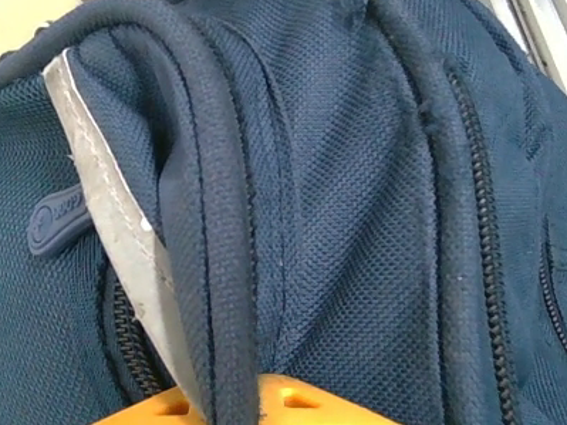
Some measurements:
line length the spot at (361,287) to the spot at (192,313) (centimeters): 3.2
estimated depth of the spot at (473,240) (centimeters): 9.3
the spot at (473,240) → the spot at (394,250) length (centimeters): 1.3
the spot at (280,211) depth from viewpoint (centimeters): 9.5
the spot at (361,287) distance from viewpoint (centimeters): 9.5
